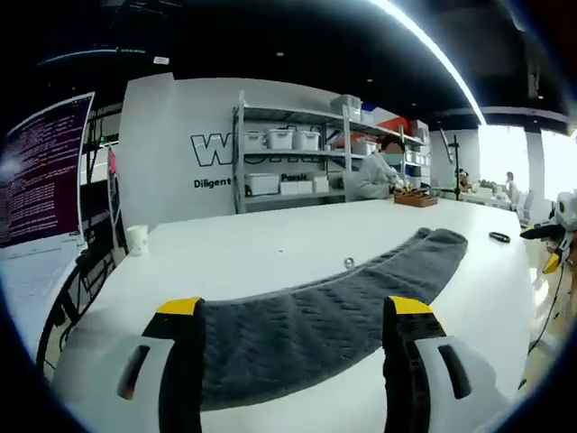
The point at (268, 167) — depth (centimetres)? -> About 269.5 centimetres.
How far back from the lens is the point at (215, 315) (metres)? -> About 0.223 metres.
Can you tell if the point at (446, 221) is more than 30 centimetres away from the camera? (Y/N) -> Y.
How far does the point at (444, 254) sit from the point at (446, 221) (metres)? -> About 0.516 metres.
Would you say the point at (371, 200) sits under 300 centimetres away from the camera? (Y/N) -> Y.
